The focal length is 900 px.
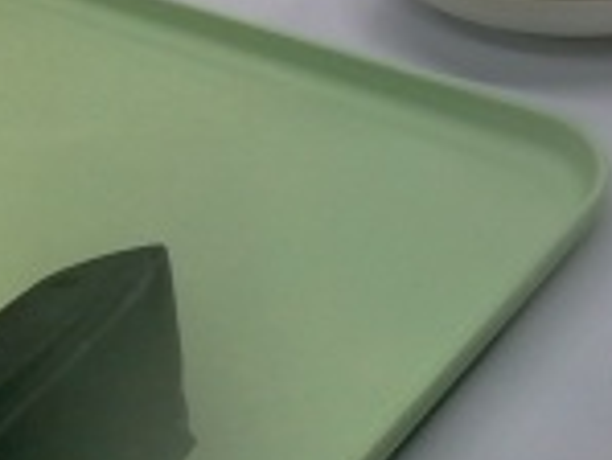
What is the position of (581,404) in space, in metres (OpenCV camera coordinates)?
(0.061, 0.039, 0.193)

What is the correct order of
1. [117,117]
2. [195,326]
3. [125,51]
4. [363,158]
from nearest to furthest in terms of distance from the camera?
[195,326], [363,158], [117,117], [125,51]

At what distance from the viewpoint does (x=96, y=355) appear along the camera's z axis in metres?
0.080

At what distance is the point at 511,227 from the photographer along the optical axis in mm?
239

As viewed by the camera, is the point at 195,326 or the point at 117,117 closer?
the point at 195,326

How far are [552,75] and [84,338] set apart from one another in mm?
256

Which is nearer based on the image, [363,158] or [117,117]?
[363,158]

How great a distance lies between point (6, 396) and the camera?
0.235 ft

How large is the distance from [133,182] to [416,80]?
9.3 centimetres

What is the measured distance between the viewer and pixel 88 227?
273 millimetres

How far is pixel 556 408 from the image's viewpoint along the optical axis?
0.634 feet

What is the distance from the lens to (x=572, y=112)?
0.284 m

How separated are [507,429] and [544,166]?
0.094 meters

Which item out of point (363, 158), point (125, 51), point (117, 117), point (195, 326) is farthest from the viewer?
point (125, 51)

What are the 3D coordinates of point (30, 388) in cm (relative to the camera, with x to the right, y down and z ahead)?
(-2.0, 1.2, 7.3)

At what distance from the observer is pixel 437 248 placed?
23.9cm

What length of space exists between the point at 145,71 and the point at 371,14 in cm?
9.1

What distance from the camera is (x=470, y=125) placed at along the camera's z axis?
0.278 m

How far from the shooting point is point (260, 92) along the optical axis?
0.319m

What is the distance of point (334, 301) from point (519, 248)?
0.050 meters

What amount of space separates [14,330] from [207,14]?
0.285m

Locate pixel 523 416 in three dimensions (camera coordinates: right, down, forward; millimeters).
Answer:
(48, 42, 194)
